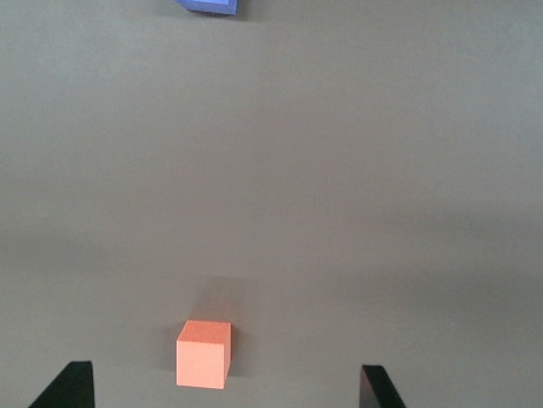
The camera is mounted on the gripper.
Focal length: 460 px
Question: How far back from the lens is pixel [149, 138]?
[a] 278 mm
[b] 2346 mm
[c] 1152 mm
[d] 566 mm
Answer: [d] 566 mm

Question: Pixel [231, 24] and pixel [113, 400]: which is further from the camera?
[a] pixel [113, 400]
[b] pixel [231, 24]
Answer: [a] pixel [113, 400]

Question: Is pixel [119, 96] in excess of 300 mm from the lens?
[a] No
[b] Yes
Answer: [b] Yes

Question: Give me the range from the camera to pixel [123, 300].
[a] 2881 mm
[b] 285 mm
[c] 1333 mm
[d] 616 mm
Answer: [d] 616 mm

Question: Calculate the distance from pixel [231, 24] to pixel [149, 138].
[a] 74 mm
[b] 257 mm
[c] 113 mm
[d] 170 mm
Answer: [d] 170 mm

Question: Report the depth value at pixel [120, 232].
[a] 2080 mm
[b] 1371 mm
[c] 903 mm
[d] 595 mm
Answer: [d] 595 mm

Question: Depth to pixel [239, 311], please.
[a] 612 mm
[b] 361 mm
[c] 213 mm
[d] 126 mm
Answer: [a] 612 mm

